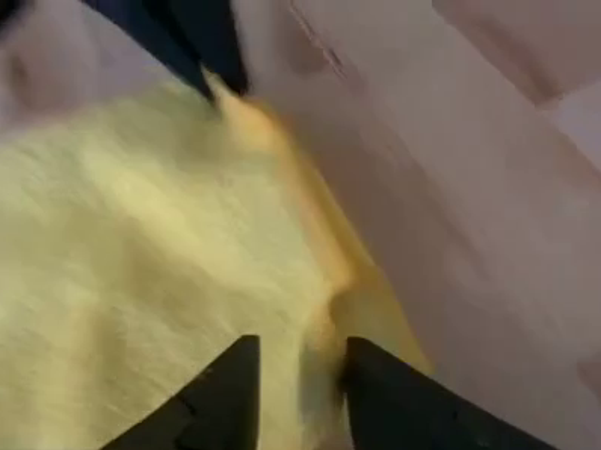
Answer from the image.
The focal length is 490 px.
You're trying to reach the yellow towel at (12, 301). Move left or right?
Left.
What is the distance between the camera and the yellow towel?
~0.155 m.
